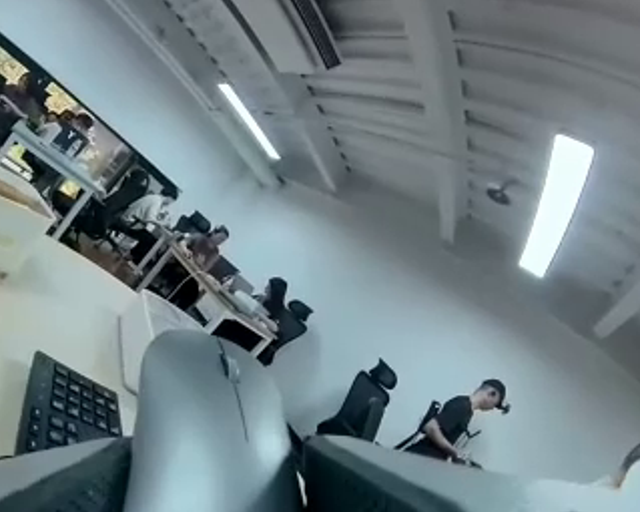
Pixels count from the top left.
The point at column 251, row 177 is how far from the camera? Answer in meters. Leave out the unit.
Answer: 5.015
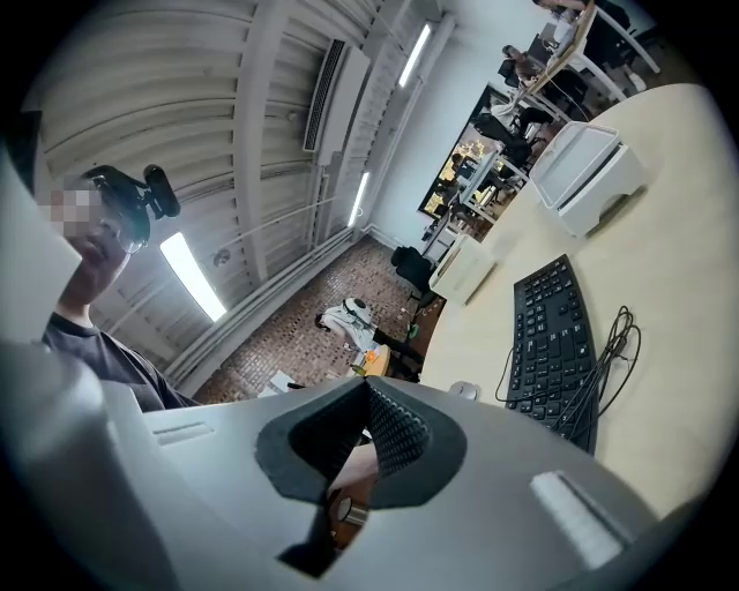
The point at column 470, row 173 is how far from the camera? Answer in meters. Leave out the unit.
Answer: 2.080
